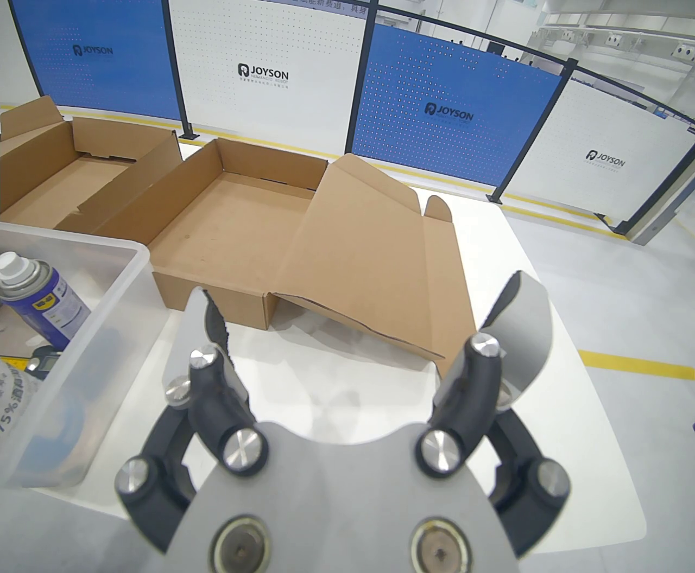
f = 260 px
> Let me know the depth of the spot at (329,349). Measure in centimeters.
About 30.0 centimeters.
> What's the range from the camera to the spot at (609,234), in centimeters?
About 236.9 centimeters.
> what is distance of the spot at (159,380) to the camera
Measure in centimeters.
About 24.7 centimeters.
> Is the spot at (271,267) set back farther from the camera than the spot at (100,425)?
Yes.
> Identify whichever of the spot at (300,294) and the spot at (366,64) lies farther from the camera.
The spot at (366,64).
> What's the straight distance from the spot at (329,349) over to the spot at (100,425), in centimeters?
About 21.4 centimeters.
